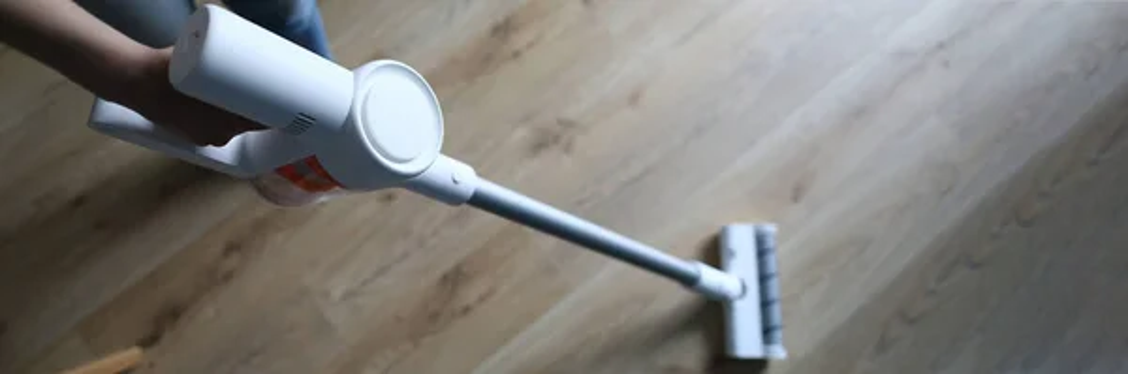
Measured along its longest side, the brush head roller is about 0.7 feet.
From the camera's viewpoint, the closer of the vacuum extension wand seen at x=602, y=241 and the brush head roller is the vacuum extension wand.
